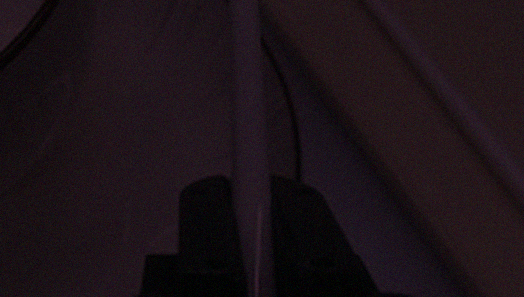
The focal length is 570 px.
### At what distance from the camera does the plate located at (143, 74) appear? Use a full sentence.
Looking through the camera, the plate located at (143, 74) is about 0.180m away.

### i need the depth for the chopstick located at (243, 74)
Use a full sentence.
The z-distance from the camera to the chopstick located at (243, 74) is 0.123m.

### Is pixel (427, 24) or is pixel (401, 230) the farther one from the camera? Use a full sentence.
Between pixel (427, 24) and pixel (401, 230), the greater distance from the camera belongs to pixel (427, 24).

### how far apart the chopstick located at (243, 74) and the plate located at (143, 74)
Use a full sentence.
The distance from the chopstick located at (243, 74) to the plate located at (143, 74) is 0.067m.

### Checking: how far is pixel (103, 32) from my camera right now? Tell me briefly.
The depth of pixel (103, 32) is 0.187m.

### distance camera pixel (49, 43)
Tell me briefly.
Pixel (49, 43) lies at roughly 0.109m from the camera.

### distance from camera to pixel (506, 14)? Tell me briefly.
The distance between the lens and pixel (506, 14) is 0.210m.

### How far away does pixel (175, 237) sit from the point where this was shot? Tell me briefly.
Pixel (175, 237) sits 0.153m from the camera.

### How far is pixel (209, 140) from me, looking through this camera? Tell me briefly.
The picture puts pixel (209, 140) at a depth of 0.166m.

